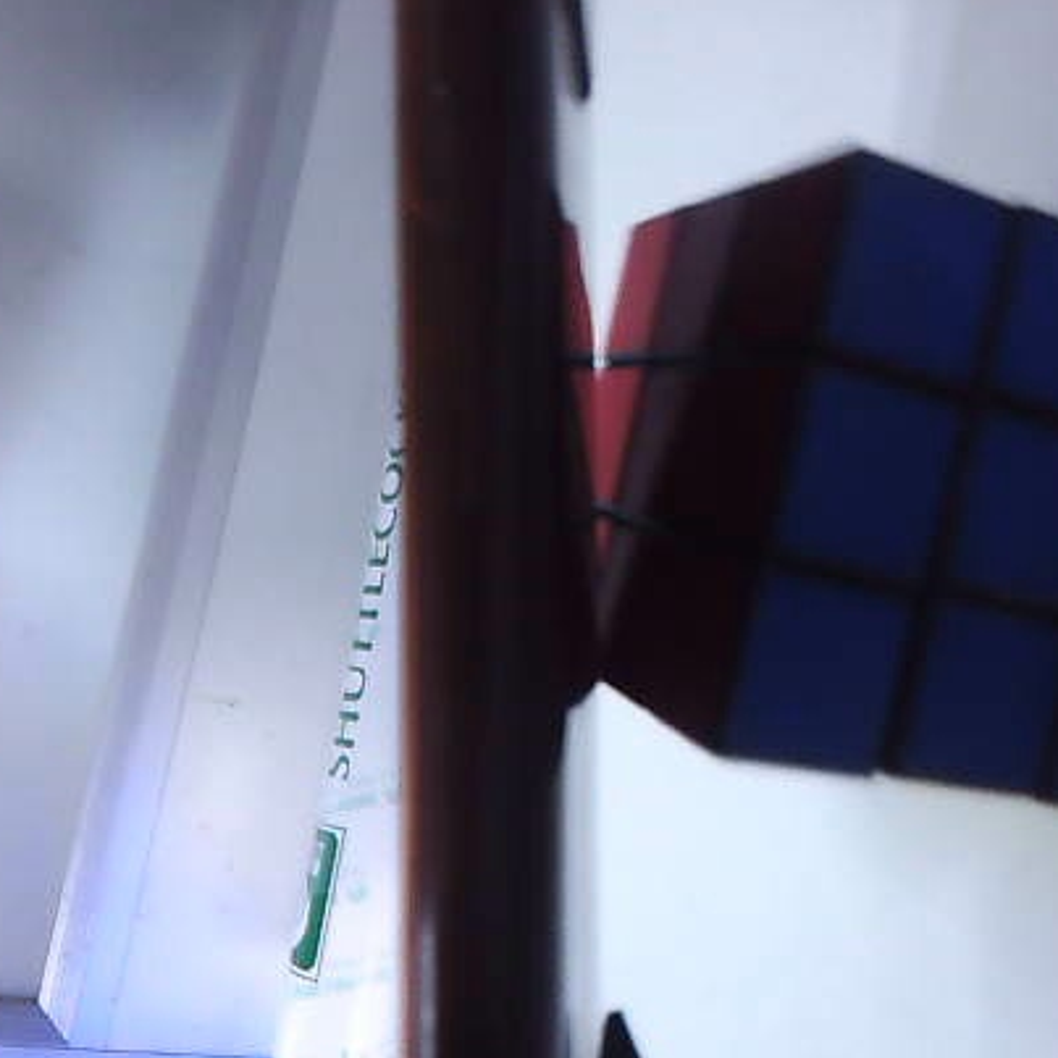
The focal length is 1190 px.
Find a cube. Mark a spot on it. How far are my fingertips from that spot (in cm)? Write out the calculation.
Where the fingertips would meet: pixel (536, 1038), depth ≈ 9.6 cm
Cube: pixel (928, 439), depth ≈ 11.4 cm
Forward = object depth − fingertip depth = 11.4 − 9.6 = 1.8 cm
Right of the fingertips ≈ 3.6 cm
Down from the fingertips ≈ -5.0 cm
Distance = √(forward² + right² + down²) = √(1.8² + 3.6² + (-5.0)²) = 6.4 cm
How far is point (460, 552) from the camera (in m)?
0.071
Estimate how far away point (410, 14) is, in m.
0.075
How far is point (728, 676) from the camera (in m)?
0.111
